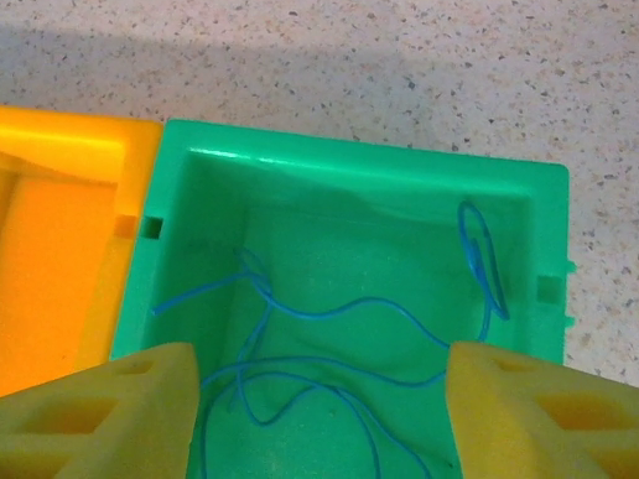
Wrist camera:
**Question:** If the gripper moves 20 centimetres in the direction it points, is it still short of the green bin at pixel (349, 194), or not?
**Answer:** No.

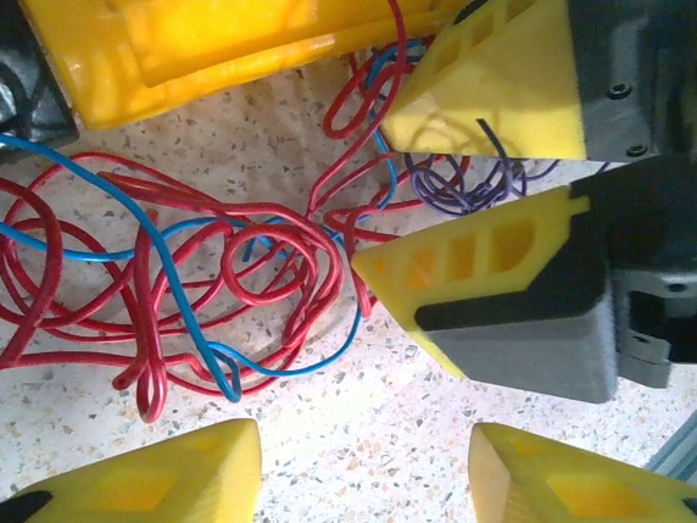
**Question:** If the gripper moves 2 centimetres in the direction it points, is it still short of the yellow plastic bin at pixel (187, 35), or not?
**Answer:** Yes.

